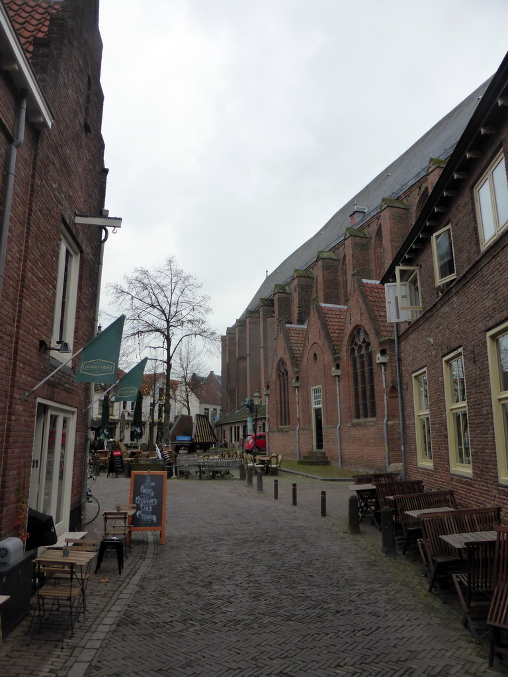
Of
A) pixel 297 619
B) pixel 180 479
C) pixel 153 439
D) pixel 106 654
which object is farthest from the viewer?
pixel 153 439

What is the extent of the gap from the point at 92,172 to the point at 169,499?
9666 millimetres

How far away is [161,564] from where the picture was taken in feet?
25.1

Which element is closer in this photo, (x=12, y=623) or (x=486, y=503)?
(x=12, y=623)

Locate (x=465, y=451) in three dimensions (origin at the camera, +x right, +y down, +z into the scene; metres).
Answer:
(3.87, 2.06, 9.13)

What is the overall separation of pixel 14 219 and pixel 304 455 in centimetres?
2429

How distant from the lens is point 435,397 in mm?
10602

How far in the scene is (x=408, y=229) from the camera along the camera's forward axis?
31609 millimetres

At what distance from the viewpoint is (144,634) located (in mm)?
4914

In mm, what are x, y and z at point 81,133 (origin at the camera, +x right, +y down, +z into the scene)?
(-3169, -3777, 9180)

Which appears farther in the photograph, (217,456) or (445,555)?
(217,456)

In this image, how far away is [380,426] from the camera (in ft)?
69.5

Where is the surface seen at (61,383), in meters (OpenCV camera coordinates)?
(-3.07, 0.71, 7.95)

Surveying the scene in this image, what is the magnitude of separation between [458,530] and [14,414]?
5.64 meters

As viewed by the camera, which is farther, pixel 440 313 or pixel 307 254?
pixel 307 254

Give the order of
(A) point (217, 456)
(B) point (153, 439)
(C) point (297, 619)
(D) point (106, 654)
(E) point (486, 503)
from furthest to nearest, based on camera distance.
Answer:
(B) point (153, 439), (A) point (217, 456), (E) point (486, 503), (C) point (297, 619), (D) point (106, 654)

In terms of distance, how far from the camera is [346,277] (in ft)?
120

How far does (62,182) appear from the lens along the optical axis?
788 centimetres

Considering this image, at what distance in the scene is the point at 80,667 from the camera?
13.7 ft

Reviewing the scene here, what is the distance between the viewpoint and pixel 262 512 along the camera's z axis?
12.6 m

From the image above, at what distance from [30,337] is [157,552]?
437 cm

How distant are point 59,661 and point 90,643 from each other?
41cm

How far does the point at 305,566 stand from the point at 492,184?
6335 mm
